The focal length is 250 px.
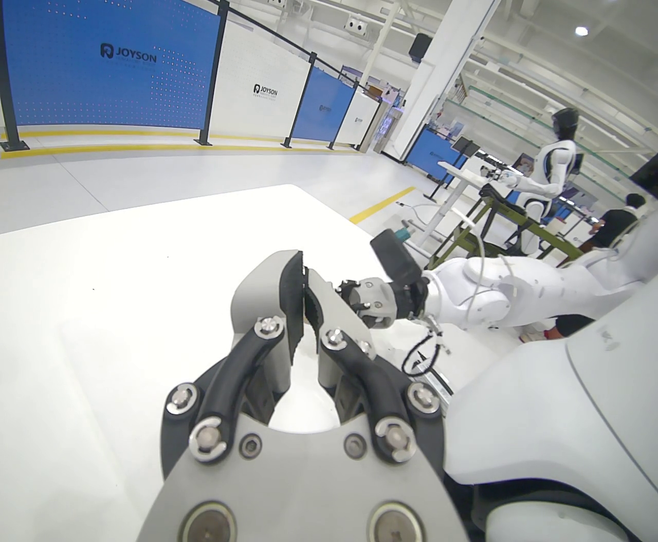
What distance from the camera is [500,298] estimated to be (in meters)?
0.33

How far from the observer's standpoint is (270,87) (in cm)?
264.3

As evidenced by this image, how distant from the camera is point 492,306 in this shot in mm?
333

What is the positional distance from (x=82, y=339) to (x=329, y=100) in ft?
14.03

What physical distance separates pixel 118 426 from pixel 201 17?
2.62 metres

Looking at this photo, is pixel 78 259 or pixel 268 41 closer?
pixel 78 259

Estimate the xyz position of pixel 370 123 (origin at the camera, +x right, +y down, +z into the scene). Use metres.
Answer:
(1.179, -3.021, 4.851)

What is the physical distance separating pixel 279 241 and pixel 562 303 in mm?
519

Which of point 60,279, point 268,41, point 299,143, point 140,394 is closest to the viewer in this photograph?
point 140,394

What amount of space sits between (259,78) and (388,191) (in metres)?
2.17

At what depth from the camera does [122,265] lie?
366 millimetres

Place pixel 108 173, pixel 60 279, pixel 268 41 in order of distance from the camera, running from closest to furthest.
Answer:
pixel 60 279 → pixel 108 173 → pixel 268 41

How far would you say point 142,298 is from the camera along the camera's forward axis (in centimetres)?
34.2

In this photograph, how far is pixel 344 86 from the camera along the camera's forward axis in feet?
11.95

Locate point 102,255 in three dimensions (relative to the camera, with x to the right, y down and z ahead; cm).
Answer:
(-32.2, -2.9, 36.3)

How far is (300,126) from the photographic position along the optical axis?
3477 mm

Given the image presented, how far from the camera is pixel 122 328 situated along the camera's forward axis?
30.1 cm

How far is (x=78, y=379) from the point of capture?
244 millimetres

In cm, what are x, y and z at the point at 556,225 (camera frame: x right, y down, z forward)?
(169.7, -33.6, 159.9)

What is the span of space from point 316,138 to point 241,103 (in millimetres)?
1751

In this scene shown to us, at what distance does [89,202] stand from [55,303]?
4.441 ft

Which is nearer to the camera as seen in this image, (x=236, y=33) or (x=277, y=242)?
(x=277, y=242)

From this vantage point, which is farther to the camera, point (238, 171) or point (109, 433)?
point (238, 171)
